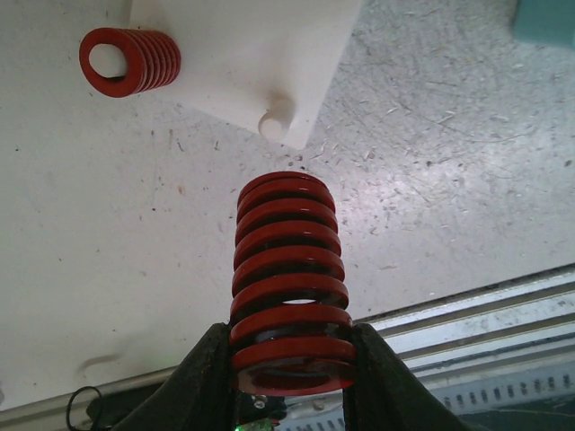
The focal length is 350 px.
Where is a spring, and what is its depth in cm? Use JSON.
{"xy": [290, 322], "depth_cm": 8.0}
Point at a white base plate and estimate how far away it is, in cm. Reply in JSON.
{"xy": [254, 54], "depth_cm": 20.1}
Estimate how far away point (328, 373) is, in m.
0.084
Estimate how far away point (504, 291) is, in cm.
26.5
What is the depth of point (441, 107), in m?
0.216
